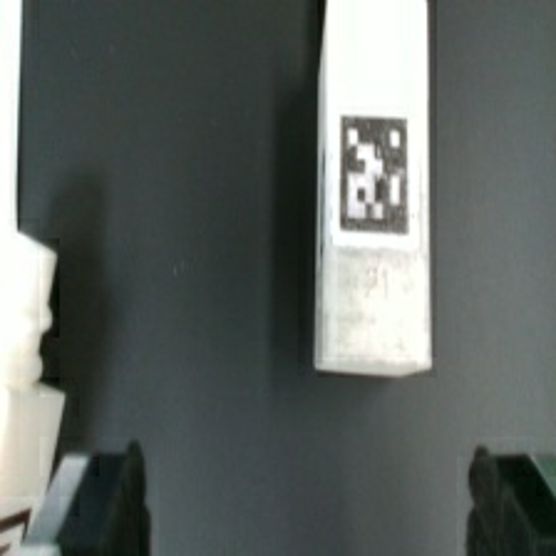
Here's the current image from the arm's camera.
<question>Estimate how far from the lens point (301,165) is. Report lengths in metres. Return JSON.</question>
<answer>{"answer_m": 0.147}</answer>
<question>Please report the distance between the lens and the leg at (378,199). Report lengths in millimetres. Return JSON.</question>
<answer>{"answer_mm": 112}</answer>
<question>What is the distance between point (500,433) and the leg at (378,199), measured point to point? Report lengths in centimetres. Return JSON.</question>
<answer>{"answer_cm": 6.8}</answer>
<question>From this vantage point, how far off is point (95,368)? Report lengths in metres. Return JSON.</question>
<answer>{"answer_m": 0.139}</answer>
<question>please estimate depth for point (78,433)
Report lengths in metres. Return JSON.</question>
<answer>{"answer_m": 0.136}</answer>
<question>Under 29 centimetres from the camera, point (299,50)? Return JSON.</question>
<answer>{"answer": true}</answer>
